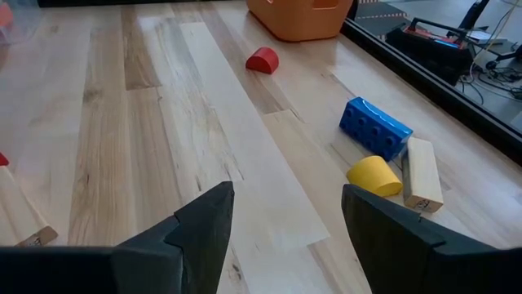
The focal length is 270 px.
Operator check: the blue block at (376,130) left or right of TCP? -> Right.
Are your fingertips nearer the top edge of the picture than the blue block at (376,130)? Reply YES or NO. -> NO.
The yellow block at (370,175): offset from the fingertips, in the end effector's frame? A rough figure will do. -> Right by 8 cm, down by 4 cm, forward by 10 cm.
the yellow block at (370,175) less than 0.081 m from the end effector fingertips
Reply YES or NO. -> NO.
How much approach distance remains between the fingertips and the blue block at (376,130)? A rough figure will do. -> 14 cm.
